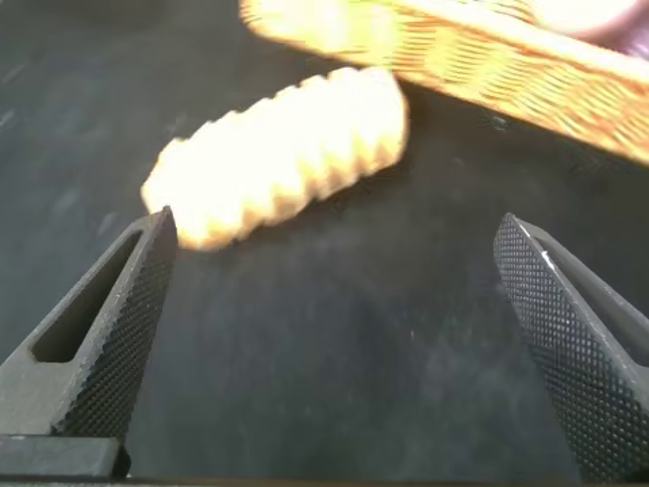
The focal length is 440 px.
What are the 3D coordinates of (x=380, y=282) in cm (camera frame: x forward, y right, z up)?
(24.5, 3.1, -2.1)

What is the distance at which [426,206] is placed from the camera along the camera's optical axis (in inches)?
9.84

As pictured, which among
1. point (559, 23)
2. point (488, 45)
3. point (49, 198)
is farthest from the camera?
point (49, 198)

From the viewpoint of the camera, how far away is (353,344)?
240mm

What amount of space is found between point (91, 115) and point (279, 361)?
0.626 feet

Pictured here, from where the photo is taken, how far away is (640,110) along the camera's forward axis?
214 mm

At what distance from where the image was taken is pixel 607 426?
0.270 feet

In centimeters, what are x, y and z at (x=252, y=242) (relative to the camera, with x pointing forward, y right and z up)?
(25.1, -4.2, 0.0)

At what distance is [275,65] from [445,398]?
21.4 centimetres

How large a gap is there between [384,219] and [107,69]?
7.80 inches

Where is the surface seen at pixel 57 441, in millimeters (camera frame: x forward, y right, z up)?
(62, -39, -29)

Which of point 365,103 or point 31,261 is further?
point 31,261

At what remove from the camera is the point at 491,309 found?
240 mm

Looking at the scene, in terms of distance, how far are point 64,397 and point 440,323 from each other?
0.201 meters

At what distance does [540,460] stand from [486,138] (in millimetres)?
174

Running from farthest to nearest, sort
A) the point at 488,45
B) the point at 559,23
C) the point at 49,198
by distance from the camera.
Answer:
the point at 49,198
the point at 559,23
the point at 488,45

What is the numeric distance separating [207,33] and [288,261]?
0.504 ft

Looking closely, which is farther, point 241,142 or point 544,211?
point 544,211

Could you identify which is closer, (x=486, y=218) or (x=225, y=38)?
(x=486, y=218)

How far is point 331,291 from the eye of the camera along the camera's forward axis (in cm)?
24.5

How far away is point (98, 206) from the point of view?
0.258 m

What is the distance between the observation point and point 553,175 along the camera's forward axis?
9.85 inches

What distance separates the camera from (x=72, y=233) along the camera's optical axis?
256mm
